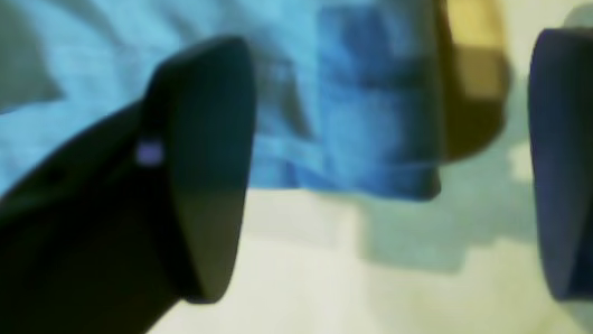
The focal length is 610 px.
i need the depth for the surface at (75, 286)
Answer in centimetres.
8.1cm
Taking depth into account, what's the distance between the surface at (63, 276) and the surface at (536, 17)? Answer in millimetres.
109mm
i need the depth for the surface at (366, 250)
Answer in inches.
7.3in
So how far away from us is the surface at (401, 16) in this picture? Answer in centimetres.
14.4cm
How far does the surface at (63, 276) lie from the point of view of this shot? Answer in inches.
3.1in
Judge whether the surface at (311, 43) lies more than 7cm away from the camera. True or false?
true
